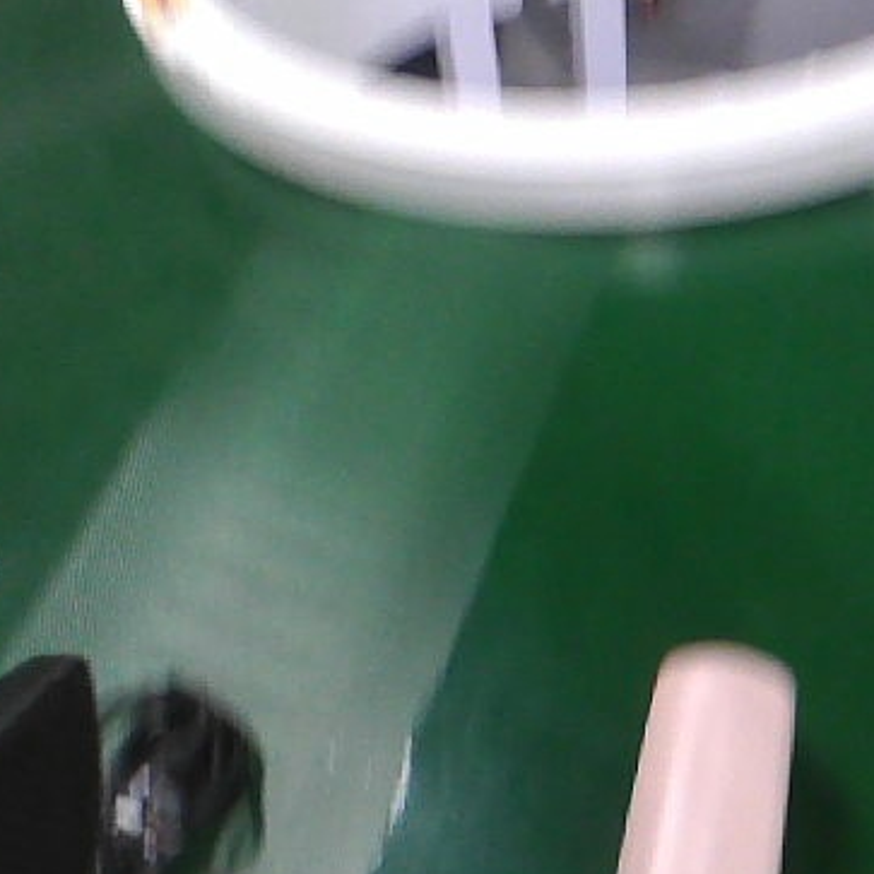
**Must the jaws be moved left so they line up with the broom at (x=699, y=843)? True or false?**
false

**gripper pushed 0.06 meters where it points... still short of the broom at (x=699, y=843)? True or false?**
true

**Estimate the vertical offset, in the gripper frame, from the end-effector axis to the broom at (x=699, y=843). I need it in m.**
0.129 meters down

